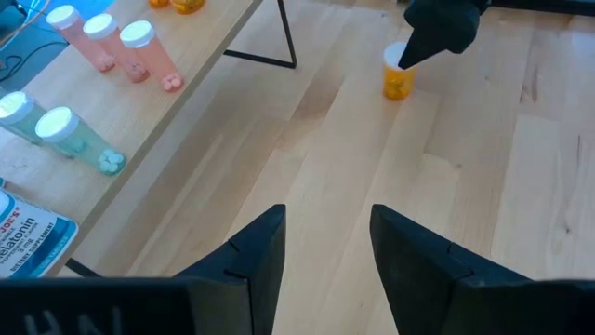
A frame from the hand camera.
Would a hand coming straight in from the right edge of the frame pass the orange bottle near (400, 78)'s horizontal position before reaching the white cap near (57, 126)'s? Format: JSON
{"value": "yes"}
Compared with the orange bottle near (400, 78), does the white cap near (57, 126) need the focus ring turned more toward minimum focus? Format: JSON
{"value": "yes"}
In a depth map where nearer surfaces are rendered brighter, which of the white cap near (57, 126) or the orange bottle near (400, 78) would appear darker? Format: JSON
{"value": "the orange bottle"}
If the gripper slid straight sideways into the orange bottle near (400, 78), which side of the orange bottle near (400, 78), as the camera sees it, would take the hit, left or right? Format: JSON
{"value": "left"}
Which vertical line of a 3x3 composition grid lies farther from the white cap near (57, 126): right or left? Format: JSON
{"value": "right"}
